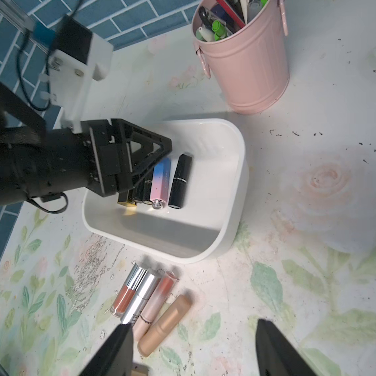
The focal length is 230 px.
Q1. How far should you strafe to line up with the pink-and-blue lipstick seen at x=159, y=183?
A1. Just about 1.8 inches to the left.

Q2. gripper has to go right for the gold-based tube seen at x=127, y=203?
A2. No.

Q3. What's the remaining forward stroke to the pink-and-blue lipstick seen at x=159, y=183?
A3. Around 10.3 inches forward.

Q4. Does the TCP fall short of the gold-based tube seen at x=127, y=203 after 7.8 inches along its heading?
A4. Yes.

